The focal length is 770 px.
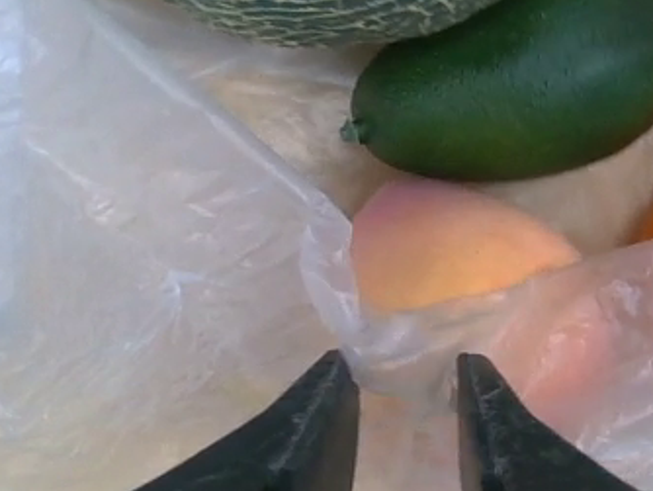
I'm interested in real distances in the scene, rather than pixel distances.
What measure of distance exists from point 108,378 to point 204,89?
3.16 inches

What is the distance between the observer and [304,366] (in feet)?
0.711

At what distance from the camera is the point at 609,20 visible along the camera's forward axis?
16.6 centimetres

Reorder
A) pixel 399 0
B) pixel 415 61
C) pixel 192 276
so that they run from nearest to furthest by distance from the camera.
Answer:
1. pixel 399 0
2. pixel 415 61
3. pixel 192 276

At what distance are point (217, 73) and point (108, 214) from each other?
46 mm

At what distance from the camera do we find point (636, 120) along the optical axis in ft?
0.577

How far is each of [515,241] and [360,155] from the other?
6.4 centimetres

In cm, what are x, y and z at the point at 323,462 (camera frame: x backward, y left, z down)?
(-10.5, 0.0, 3.0)

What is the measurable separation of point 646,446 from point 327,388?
0.086m

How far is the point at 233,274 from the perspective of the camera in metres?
0.209

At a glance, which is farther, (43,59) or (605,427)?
(43,59)

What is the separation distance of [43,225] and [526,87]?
125mm

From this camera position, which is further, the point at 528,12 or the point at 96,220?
the point at 96,220

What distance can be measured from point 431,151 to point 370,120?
1.8cm

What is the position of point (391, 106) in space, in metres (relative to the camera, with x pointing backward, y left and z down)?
(-0.183, -0.016, -0.033)

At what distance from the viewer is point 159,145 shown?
206 millimetres

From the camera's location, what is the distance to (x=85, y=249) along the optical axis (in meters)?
0.207

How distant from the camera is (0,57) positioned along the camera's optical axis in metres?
0.200

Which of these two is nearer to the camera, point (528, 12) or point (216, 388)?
point (528, 12)

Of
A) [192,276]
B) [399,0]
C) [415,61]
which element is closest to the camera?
[399,0]

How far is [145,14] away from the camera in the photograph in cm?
20.5

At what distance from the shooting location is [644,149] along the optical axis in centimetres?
23.5

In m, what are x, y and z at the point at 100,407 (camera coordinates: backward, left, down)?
(-0.211, 0.059, 0.043)
